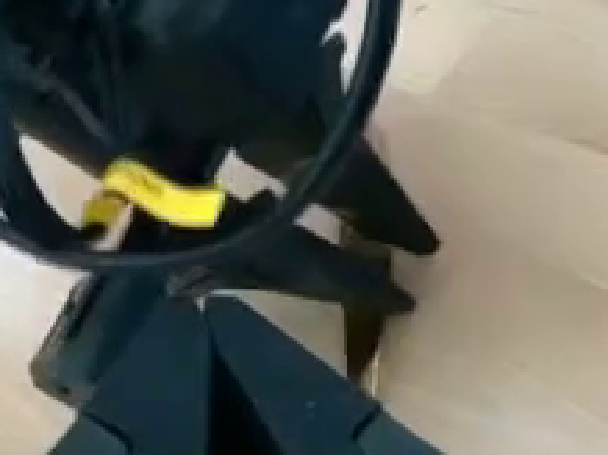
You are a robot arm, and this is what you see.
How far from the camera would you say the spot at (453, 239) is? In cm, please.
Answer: 33.1 cm
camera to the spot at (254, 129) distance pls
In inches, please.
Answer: 10.3 in
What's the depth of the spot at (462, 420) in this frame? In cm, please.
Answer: 28.9 cm
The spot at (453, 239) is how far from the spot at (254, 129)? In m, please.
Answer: 0.100 m
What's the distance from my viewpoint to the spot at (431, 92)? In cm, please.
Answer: 37.8 cm
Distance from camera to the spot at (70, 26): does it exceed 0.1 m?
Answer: yes
